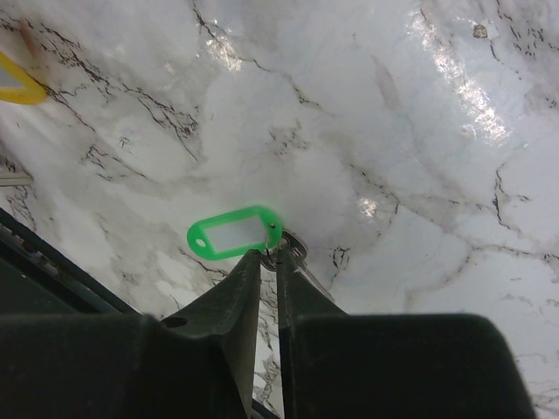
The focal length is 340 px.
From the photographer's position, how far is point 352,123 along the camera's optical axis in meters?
0.129

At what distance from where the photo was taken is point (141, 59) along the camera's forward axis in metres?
0.128

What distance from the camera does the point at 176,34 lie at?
121mm

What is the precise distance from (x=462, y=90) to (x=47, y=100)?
0.533ft

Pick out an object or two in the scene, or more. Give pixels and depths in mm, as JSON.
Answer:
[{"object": "green key", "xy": [234, 236], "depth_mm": 165}]

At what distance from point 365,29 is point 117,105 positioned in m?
0.099

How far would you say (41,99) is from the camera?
0.142m

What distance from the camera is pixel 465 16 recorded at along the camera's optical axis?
0.106 m

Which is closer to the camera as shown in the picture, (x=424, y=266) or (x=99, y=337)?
(x=99, y=337)

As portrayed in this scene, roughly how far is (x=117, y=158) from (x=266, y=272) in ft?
0.289

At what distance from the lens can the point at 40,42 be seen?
0.425 ft

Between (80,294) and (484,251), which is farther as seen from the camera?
(80,294)

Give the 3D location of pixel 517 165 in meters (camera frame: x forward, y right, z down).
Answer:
(0.128, 0.089, -0.017)

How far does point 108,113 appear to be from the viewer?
14.1 cm

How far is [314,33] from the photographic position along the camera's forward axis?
11.5 centimetres

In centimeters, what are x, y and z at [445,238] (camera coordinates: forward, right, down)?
(14.9, 7.1, 1.2)

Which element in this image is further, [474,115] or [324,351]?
[474,115]

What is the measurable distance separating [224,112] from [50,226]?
120 mm
